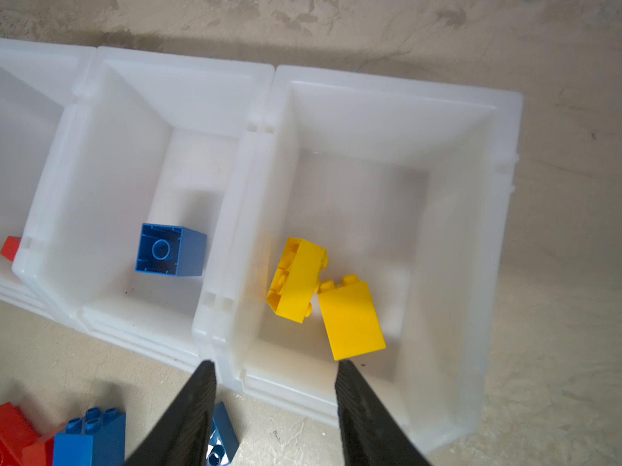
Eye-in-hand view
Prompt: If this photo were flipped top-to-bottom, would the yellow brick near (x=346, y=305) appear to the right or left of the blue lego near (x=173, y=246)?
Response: Right.

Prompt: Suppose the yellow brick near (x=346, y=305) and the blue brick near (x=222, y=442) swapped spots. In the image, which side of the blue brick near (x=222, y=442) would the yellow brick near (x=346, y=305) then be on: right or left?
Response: Left.

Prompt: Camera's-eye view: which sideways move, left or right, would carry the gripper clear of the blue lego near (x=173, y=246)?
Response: Right.

